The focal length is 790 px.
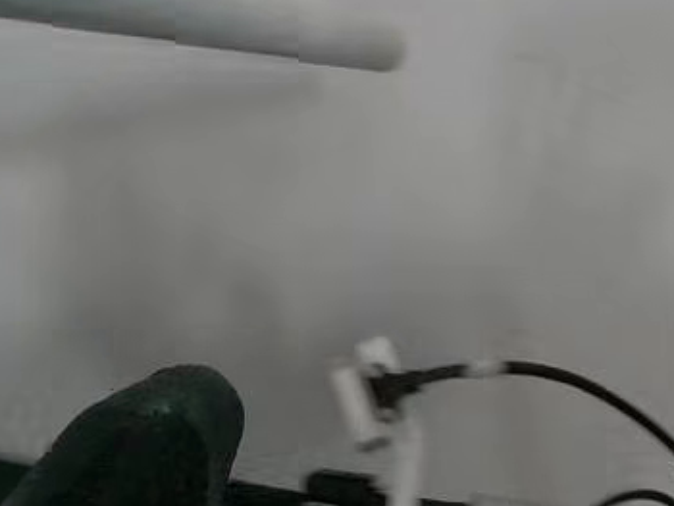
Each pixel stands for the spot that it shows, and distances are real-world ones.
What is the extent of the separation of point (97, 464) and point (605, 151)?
0.484 metres

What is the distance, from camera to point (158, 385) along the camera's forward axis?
9.5 cm

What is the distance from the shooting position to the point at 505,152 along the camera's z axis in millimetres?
517

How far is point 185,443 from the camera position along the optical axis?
0.273 feet

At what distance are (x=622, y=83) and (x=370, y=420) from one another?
0.313 m

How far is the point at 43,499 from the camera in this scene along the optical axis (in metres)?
0.070

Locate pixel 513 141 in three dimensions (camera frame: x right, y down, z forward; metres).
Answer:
(0.115, -0.073, 0.515)

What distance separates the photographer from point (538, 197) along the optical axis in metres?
0.518

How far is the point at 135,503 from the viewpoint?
2.84 inches

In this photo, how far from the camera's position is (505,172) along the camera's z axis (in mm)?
518

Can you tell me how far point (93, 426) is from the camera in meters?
0.082

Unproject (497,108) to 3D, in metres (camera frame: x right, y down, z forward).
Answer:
(0.105, -0.093, 0.513)

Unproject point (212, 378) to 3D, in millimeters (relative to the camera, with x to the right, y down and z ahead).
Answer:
(-15, 16, 101)

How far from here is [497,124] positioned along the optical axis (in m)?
0.515
